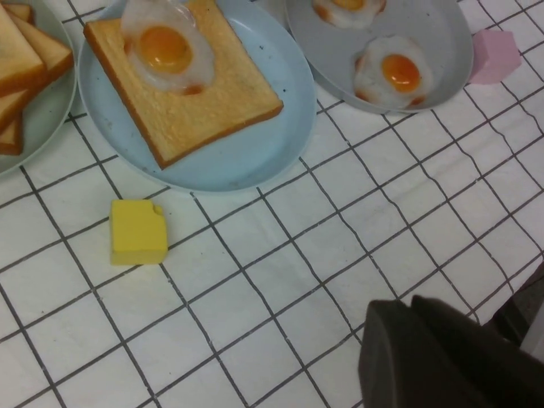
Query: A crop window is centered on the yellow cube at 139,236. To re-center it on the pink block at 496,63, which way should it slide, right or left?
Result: right
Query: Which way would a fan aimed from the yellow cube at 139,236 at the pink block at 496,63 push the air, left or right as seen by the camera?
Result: right
